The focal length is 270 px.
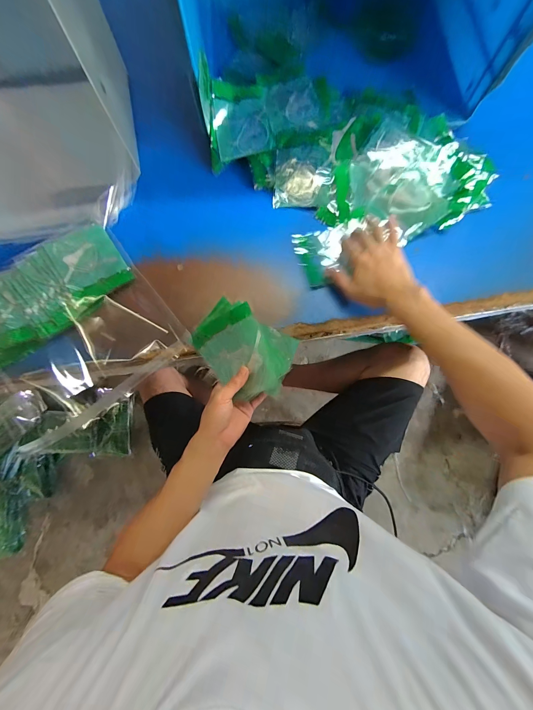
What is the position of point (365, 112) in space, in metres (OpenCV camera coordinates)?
(0.180, -0.440, 0.491)

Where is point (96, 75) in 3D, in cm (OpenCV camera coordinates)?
(-24.0, -39.5, 38.2)

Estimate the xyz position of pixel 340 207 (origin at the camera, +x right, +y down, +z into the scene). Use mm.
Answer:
(135, -270, 495)

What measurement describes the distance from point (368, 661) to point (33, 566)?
4.897 feet

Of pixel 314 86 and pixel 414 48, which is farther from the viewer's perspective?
pixel 414 48

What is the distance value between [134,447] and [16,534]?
1.784 ft

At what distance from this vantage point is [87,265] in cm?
47.9

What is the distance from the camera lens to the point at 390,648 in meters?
0.189

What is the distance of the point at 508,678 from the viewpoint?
161mm

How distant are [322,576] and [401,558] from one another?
0.076 metres

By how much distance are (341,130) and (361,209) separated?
14.4 cm

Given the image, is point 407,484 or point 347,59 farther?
point 407,484

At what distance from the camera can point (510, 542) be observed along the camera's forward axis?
22.5 cm

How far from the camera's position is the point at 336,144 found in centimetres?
48.6

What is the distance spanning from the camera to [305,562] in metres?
0.280

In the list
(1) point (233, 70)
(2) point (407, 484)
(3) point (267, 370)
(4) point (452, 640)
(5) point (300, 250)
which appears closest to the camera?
(4) point (452, 640)

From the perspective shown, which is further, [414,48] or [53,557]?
[53,557]

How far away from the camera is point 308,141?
49.3 centimetres

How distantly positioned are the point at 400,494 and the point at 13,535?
1.533 metres

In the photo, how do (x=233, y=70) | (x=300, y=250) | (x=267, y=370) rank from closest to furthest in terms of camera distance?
1. (x=267, y=370)
2. (x=300, y=250)
3. (x=233, y=70)

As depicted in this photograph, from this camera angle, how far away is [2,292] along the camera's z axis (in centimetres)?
45.4

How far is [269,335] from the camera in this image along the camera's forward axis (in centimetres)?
40.3

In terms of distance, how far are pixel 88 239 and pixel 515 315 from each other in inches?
63.03
